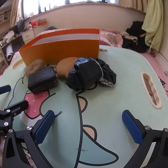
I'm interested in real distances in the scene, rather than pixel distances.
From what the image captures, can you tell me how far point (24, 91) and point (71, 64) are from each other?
4.98 inches

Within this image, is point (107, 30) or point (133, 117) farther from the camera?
point (107, 30)

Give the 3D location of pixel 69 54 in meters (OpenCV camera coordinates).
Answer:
(-0.035, -0.067, 0.171)

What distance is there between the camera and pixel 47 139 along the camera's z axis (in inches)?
3.37

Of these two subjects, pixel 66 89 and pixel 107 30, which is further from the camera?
pixel 107 30

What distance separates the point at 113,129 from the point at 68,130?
0.211 feet

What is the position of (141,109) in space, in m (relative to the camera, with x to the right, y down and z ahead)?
(0.102, 0.044, 0.109)

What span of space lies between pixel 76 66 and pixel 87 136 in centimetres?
10.0

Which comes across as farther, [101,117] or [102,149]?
[101,117]

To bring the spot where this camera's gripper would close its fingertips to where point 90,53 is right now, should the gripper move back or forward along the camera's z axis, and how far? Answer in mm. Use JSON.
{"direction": "forward", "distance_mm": 36}

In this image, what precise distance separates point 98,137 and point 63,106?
7.3cm

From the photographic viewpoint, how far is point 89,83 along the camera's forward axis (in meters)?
0.119

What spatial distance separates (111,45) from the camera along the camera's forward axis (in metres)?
0.557

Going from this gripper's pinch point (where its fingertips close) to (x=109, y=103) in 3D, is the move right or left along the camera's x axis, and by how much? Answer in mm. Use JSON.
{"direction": "right", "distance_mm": 33}

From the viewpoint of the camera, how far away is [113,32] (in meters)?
1.075

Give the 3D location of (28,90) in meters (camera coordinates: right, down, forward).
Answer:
(-0.125, 0.013, 0.147)

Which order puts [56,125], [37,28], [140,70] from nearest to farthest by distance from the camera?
[56,125], [140,70], [37,28]

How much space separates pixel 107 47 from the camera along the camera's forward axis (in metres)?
0.263

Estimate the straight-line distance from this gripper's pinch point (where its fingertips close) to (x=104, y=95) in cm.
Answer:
3.6

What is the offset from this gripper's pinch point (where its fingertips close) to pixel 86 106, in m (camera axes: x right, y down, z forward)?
(-0.005, -0.007, -0.006)

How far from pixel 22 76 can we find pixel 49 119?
176 mm

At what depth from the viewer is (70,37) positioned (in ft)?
0.822

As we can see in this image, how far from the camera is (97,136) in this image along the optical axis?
9.0 centimetres

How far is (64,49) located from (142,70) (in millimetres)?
208

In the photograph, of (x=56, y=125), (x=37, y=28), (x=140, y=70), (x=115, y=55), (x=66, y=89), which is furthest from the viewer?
(x=37, y=28)

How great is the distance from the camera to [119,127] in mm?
95

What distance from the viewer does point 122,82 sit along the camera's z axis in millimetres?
152
